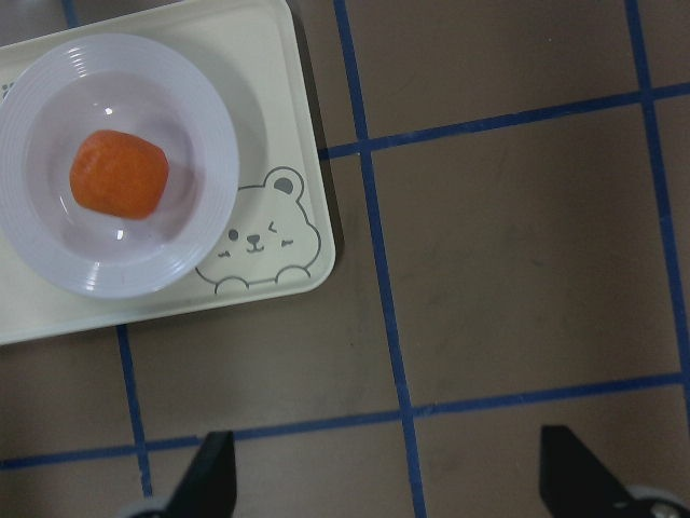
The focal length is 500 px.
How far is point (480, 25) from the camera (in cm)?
42.2
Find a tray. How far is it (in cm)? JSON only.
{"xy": [240, 42], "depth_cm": 43.8}
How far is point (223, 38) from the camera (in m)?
0.439
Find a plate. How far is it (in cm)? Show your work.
Position in the image: (125, 83)
Edges: (119, 33), (119, 297)
Size in the image = 297 - 33 = 264 px
Real size ≈ 22.6 cm
Depth = focal length · real size / size in the image = 500 · 22.6 / 264 = 42.8 cm
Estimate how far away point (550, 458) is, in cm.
13.8
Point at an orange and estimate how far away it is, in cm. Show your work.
Position in the image: (119, 173)
Edges: (106, 213), (132, 135)
Size in the image = √((132 - 106)² + (213 - 135)²) = 82 px
Real size ≈ 6.8 cm
Depth = focal length · real size / size in the image = 500 · 6.8 / 82 = 41.5 cm
